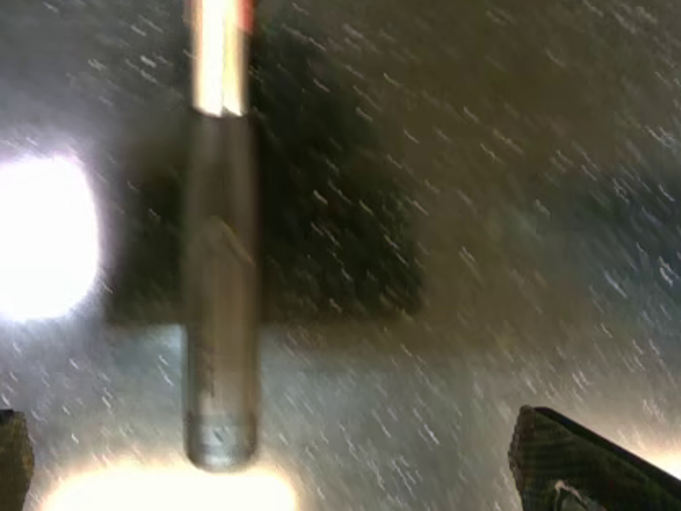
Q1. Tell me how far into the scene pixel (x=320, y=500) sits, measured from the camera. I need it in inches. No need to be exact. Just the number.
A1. 5

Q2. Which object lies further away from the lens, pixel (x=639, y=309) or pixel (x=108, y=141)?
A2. pixel (x=639, y=309)

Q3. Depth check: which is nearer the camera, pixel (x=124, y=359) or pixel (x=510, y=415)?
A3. pixel (x=124, y=359)

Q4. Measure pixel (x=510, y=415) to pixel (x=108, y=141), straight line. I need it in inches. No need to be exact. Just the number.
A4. 5

